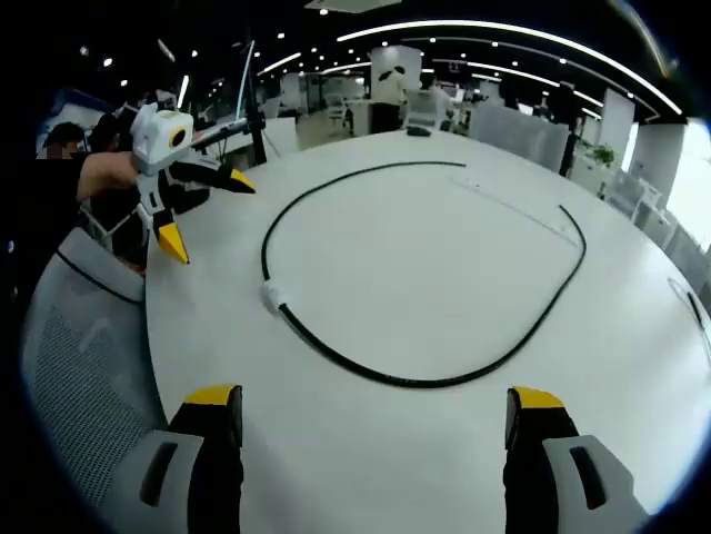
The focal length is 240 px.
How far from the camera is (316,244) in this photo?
0.920 feet

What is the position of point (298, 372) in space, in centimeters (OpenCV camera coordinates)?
(-5.1, 7.4, 16.8)

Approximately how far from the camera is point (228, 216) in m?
0.356

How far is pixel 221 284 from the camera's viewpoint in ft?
0.782

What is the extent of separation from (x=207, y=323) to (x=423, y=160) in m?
0.551

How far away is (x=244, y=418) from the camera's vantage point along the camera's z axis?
0.137m

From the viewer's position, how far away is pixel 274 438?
0.420ft

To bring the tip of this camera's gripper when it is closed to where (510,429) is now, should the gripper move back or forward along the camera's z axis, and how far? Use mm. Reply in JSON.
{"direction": "back", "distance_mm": 56}

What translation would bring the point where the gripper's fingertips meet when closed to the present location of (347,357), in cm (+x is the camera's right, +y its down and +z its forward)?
(-1.7, 0.1, 5.0)

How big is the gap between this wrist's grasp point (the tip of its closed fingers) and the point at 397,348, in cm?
5.9

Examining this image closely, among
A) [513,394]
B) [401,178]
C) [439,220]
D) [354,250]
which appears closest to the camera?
[513,394]

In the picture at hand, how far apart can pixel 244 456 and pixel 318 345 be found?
4.31 inches

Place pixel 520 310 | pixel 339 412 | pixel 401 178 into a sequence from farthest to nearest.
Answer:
1. pixel 401 178
2. pixel 520 310
3. pixel 339 412

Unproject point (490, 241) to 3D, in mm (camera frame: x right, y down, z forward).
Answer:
(166, -45, 276)

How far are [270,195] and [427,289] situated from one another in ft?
1.110

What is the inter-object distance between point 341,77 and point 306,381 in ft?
19.356

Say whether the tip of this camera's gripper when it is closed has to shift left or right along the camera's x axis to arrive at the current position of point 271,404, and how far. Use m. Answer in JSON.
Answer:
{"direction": "left", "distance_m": 0.073}

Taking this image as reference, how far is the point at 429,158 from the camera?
528 mm

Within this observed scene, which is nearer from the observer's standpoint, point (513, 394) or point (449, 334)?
point (513, 394)

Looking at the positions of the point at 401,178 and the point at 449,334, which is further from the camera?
the point at 401,178

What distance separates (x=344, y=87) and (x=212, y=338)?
581.3 centimetres

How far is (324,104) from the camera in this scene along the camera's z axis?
429.4 centimetres

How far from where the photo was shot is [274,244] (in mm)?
286

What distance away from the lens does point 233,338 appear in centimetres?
18.8

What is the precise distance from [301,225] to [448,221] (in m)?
0.205

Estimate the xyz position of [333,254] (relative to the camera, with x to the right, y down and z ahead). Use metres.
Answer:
(-0.034, -0.025, 0.266)
